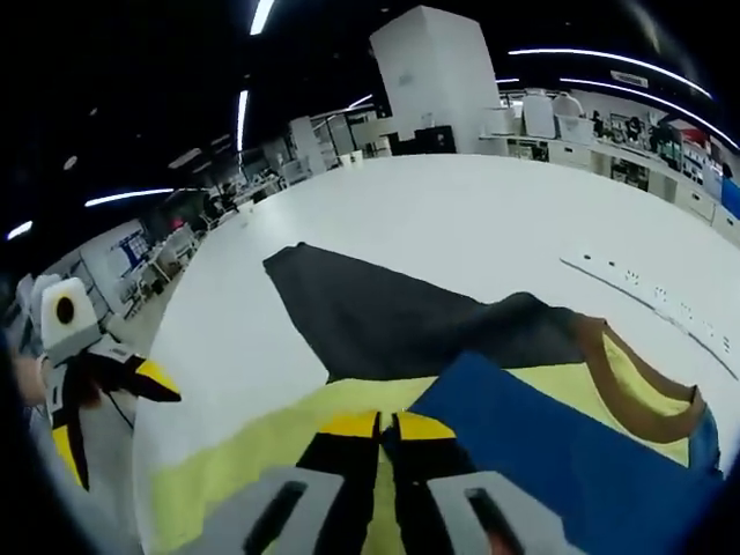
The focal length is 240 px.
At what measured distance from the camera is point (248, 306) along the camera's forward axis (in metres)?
0.296

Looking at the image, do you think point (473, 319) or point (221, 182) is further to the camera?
point (221, 182)

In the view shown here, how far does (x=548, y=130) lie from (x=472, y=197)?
1927 mm

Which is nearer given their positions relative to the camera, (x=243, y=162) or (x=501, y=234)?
(x=501, y=234)

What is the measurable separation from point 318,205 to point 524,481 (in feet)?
2.361

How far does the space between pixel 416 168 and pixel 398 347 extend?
75.9cm

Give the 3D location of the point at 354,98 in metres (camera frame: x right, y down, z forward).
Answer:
(-0.663, -4.531, 4.177)

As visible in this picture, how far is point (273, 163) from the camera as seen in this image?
178.61 inches

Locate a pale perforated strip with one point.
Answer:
[659,303]

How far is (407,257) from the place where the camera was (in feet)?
0.951

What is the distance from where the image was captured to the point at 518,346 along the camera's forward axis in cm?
15.1

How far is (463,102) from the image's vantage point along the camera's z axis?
181.1 centimetres

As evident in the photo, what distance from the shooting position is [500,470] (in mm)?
93

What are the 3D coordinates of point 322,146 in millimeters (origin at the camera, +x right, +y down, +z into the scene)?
(-1444, -3549, 4812)

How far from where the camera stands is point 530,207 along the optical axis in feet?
1.100

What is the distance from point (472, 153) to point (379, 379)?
2.664 metres

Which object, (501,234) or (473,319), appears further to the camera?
(501,234)

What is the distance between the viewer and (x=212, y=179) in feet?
13.170
